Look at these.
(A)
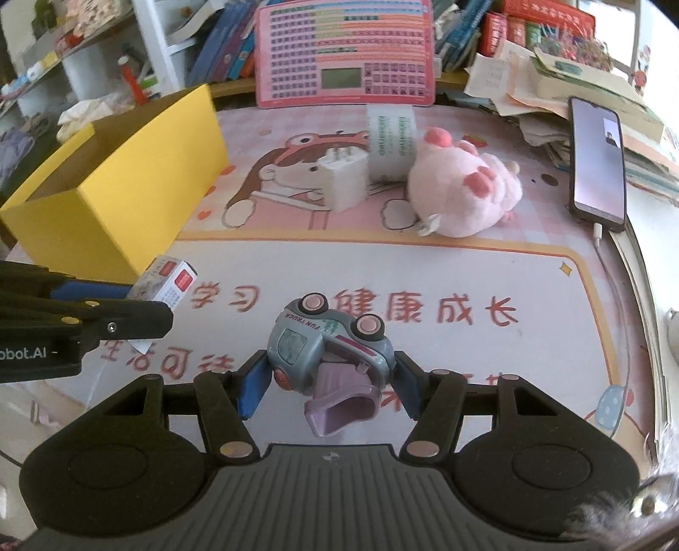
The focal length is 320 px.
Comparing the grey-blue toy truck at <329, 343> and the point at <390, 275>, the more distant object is the point at <390, 275>.
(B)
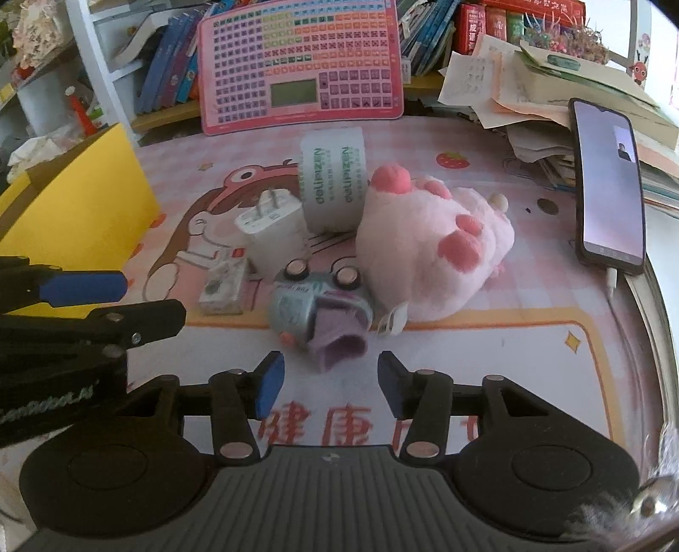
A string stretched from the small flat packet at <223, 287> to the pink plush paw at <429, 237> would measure 14.2 centimetres.
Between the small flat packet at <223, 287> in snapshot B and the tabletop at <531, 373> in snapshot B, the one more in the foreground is the tabletop.
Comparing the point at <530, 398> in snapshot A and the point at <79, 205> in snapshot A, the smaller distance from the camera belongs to the point at <530, 398> in snapshot A.
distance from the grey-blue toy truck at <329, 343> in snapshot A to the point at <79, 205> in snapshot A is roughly 22.2 centimetres
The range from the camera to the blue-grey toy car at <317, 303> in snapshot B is 16.8 centimetres.
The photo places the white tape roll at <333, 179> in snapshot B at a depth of 19.8 centimetres.
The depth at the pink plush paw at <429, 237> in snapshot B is 14.6 centimetres.
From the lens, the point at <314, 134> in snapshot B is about 20.6 centimetres away.
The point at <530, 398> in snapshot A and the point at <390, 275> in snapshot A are 17.8 centimetres apart.
